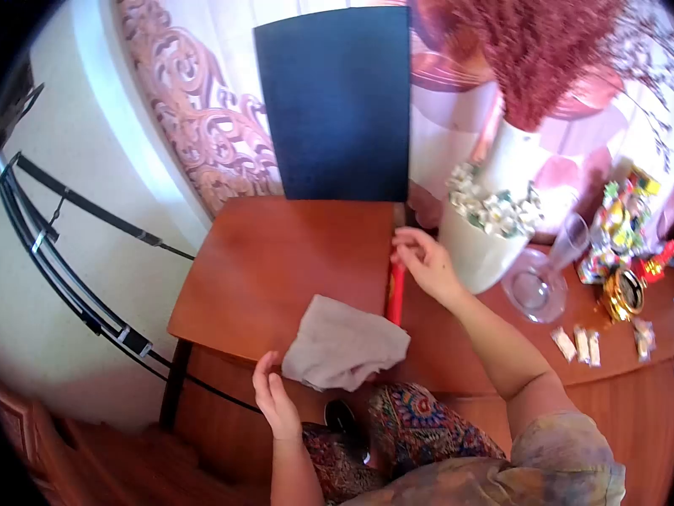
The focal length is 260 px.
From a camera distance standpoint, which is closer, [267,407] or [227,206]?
[267,407]

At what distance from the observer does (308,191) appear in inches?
24.51

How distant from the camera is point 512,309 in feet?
1.688

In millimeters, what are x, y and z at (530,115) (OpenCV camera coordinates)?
(234, -177, 220)

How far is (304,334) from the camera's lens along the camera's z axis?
42.0 cm

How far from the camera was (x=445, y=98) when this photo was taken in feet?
1.461

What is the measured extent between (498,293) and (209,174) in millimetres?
930

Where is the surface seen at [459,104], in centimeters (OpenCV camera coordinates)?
(25.2, -32.5, 44.4)

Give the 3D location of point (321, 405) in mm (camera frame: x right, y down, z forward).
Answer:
(-57, 465, 701)

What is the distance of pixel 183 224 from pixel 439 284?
0.885 m

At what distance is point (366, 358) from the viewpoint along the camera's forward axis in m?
0.382

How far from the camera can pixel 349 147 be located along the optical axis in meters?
0.511

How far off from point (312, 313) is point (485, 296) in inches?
16.10

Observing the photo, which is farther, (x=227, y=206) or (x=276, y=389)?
(x=227, y=206)

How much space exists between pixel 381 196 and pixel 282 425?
524mm

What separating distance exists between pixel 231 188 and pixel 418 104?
62.6 centimetres

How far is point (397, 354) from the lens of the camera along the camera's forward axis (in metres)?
0.389

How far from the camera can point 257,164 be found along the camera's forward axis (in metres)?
0.702

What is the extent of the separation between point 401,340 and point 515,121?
1.232ft

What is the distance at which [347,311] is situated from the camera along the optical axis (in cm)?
43.3
